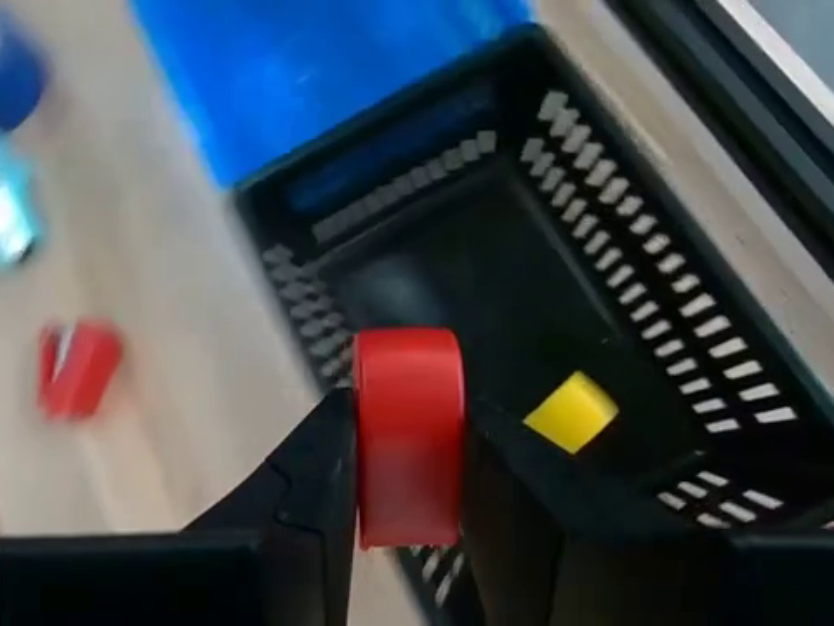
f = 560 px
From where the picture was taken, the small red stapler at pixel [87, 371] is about 22.3 centimetres away.
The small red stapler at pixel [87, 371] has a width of 2.9 centimetres.
